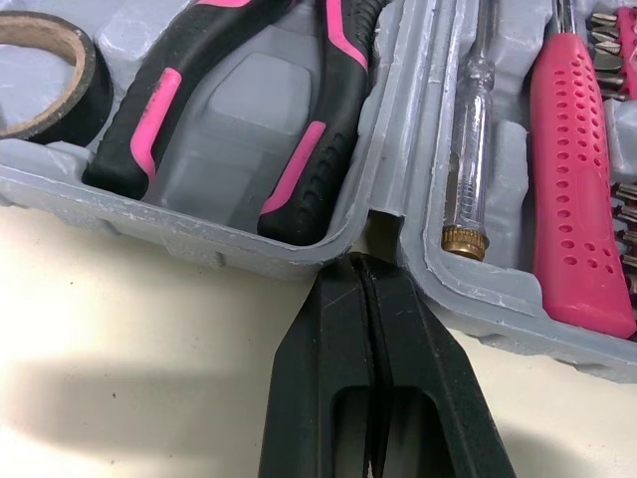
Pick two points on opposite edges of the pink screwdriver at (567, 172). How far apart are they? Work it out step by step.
Physical size ~ 2.1 cm
Opposite edges: (532, 178), (609, 166)
Size in pixels = sqrt((609 - 532)**2 + (178 - 166)**2) = 78 px
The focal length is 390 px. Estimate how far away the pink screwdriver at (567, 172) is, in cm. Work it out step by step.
Distance = focal length * physical size / size in pixels = 390 * 2.1 / 78 = 10.5 cm
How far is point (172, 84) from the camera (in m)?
0.09
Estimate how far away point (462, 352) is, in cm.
6.4
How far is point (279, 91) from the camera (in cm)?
10.9
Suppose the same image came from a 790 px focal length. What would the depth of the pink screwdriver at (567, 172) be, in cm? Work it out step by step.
Distance = focal length * physical size / size in pixels = 790 * 2.1 / 78 = 21.3 cm
